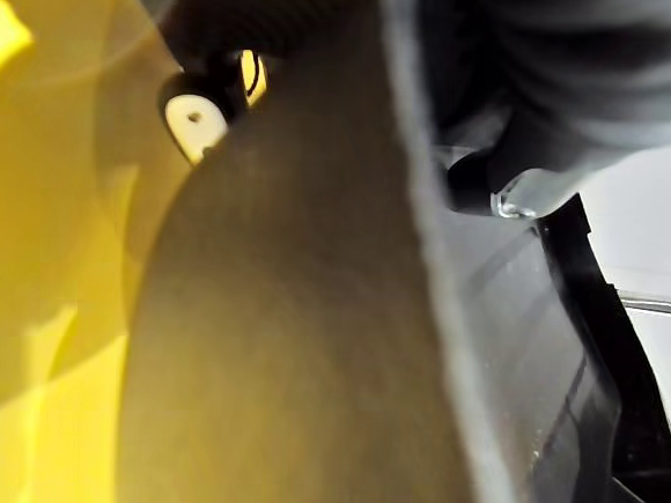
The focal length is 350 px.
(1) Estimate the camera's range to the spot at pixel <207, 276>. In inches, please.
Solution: 4.2 in.
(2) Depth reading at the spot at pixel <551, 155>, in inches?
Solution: 2.9 in.
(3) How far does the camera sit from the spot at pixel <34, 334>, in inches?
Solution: 5.8 in.
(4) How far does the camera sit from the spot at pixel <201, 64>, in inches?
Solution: 3.5 in.
